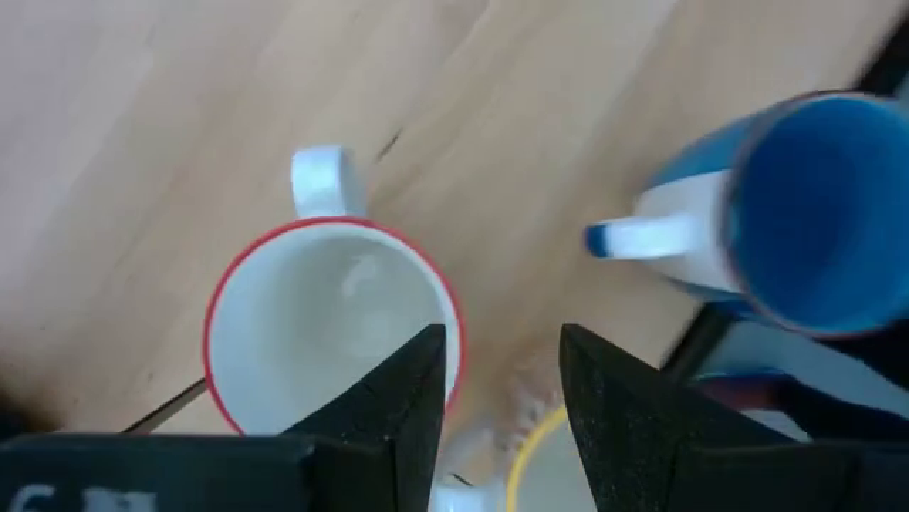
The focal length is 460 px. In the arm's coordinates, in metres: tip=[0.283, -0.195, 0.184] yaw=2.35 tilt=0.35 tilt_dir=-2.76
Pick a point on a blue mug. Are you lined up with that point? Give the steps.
Blue mug: at (793, 172)
Spot straight below the gripper: (434, 281)
Error right in the picture ~ 0.143 m
Error up in the picture ~ 0.053 m
Picture right, in the arm's axes = (cos(yaw), sin(yaw)) = (cos(2.35), sin(2.35)) = (-0.703, 0.711)
Picture up, in the arm's axes = (-sin(yaw), cos(yaw)) = (-0.711, -0.703)
Move = error right * picture right + error up * picture up = 0.143 * (-0.703, 0.711) + 0.053 * (-0.711, -0.703) = (-0.138, 0.064) m
Goal = tip + move = (0.283, -0.195) + (-0.138, 0.064) = (0.145, -0.131) m
Length of the move = sqrt((-0.138)**2 + 0.064**2) = 0.152 m
Lined up (within 0.02 m)? 0.152 >= 0.02, so no
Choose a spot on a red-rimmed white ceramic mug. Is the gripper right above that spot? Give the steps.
Red-rimmed white ceramic mug: at (330, 292)
Spot straight below the gripper: (434, 281)
Error right in the picture ~ -0.061 m
Error up in the picture ~ -0.003 m
Picture right, in the arm's axes = (cos(yaw), sin(yaw)) = (cos(2.35), sin(2.35)) = (-0.703, 0.711)
Picture up, in the arm's axes = (-sin(yaw), cos(yaw)) = (-0.711, -0.703)
Move = error right * picture right + error up * picture up = -0.061 * (-0.703, 0.711) + (-0.003) * (-0.711, -0.703) = (0.045, -0.041) m
Goal = tip + move = (0.283, -0.195) + (0.045, -0.041) = (0.328, -0.236) m
Length of the move = sqrt(0.045**2 + (-0.041)**2) = 0.061 m
Lined up (within 0.02 m)? 0.061 >= 0.02, so no
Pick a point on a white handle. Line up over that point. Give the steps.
White handle: at (632, 236)
Spot straight below the gripper: (434, 281)
Error right in the picture ~ 0.068 m
Error up in the picture ~ 0.026 m
Picture right, in the arm's axes = (cos(yaw), sin(yaw)) = (cos(2.35), sin(2.35)) = (-0.703, 0.711)
Picture up, in the arm's axes = (-sin(yaw), cos(yaw)) = (-0.711, -0.703)
Move = error right * picture right + error up * picture up = 0.068 * (-0.703, 0.711) + 0.026 * (-0.711, -0.703) = (-0.066, 0.030) m
Goal = tip + move = (0.283, -0.195) + (-0.066, 0.030) = (0.217, -0.165) m
Length of the move = sqrt((-0.066)**2 + 0.030**2) = 0.072 m
Already lined up (within 0.02 m)? 0.072 >= 0.02, so no
